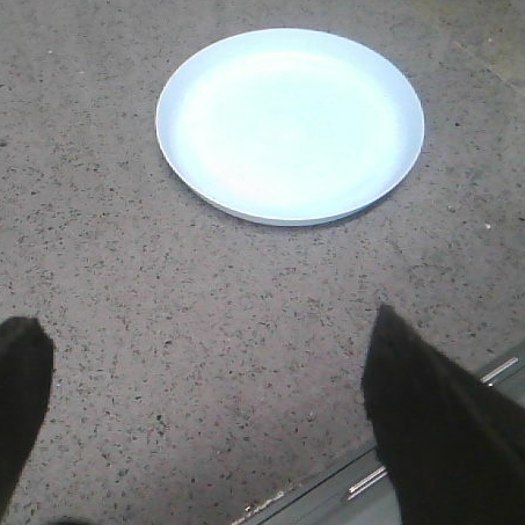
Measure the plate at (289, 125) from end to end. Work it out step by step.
True size ~ 18.0 cm
Opposite edges: (157, 127), (423, 127)
Size in the image = 423 - 157 = 266 px
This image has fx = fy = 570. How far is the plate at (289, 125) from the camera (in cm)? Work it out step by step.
Distance = focal length * true size / size in the image = 570 * 18.0 / 266 = 38.6 cm
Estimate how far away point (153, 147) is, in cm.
40.4
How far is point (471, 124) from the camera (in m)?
0.40
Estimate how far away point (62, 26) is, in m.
0.49
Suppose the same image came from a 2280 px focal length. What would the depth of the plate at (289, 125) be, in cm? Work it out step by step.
Distance = focal length * true size / size in the image = 2280 * 18.0 / 266 = 154.3 cm
